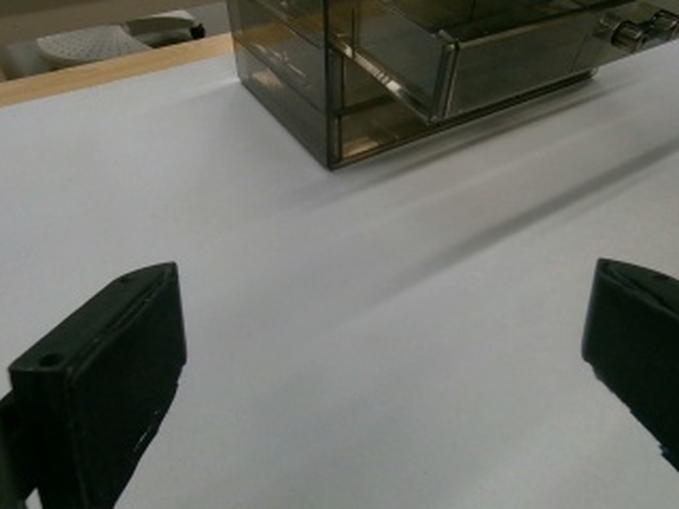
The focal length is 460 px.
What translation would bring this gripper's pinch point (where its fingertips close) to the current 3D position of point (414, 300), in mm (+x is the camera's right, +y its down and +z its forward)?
(25, 12, 89)

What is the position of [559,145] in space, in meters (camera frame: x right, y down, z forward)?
(0.136, -0.068, 0.287)

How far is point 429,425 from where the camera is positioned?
164 millimetres

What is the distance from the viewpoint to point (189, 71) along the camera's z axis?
0.35 metres

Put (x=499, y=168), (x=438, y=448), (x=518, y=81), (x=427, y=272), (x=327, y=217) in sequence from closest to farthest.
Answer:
(x=438, y=448) → (x=518, y=81) → (x=427, y=272) → (x=327, y=217) → (x=499, y=168)

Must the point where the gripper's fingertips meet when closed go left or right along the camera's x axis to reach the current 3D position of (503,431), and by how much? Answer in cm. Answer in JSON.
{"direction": "right", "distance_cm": 5.0}

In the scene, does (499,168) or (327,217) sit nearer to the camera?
(327,217)

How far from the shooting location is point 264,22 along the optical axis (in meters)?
0.26

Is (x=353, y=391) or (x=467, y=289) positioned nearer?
(x=353, y=391)

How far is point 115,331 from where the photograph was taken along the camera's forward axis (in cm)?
6.8

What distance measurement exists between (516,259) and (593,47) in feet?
0.32

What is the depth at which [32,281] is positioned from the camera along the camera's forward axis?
209 mm

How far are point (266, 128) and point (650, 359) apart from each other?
26.0cm

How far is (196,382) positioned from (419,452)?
0.09 meters

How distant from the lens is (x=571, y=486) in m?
0.15

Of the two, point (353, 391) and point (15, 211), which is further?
point (15, 211)

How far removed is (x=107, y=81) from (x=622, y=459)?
42.6cm

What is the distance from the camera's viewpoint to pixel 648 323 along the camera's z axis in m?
0.08

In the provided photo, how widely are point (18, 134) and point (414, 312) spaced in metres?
0.28

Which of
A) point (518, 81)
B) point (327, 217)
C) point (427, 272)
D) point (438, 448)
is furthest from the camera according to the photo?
point (327, 217)

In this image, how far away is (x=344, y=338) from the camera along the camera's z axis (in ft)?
0.62

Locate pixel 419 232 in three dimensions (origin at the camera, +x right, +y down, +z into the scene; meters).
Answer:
(0.040, -0.011, 0.232)

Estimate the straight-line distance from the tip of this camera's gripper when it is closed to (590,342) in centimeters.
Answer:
4.8

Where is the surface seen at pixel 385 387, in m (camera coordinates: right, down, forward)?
(0.017, 0.050, 0.174)

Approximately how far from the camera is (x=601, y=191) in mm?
255

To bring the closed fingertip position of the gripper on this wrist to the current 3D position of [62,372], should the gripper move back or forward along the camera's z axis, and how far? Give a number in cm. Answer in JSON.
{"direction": "back", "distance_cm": 5.6}

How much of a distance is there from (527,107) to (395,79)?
0.557 feet
